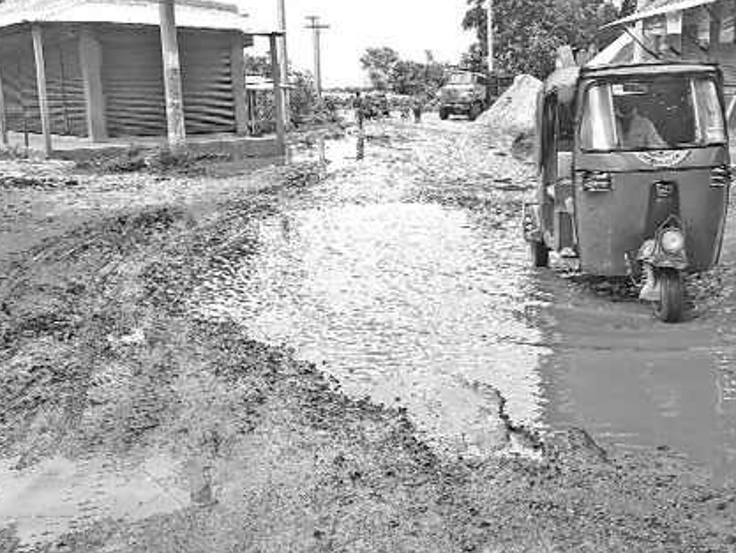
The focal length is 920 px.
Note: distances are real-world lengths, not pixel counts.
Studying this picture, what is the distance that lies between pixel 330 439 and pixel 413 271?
4.72 metres

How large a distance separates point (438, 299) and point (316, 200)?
737 cm

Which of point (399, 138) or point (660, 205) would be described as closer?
point (660, 205)

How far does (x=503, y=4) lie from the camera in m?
52.6

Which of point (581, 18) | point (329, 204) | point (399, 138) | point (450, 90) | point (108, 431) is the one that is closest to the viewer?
point (108, 431)

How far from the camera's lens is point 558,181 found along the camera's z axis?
323 inches

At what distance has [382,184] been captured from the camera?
17512 mm

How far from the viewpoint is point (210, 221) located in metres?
13.1

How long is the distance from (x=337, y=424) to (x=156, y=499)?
49.0 inches

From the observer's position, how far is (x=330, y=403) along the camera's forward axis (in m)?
5.56

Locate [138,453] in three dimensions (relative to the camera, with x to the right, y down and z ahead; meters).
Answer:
(-1.19, 0.92, 4.81)

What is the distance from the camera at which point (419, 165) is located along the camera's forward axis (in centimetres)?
2135

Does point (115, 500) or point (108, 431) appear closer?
point (115, 500)

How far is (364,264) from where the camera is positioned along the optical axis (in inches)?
392

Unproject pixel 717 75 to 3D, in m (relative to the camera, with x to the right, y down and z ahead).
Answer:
(2.88, -1.66, 7.58)

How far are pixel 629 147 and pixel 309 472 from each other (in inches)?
169

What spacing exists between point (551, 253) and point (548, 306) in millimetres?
2461

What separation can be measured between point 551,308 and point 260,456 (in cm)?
390

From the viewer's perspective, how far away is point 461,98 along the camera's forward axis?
45.1 m

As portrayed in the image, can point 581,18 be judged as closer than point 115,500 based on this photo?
No

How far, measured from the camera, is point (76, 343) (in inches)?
266

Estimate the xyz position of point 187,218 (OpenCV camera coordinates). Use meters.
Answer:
(-2.60, -0.84, 13.38)

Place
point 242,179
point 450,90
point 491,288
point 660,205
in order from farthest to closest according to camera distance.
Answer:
1. point 450,90
2. point 242,179
3. point 491,288
4. point 660,205
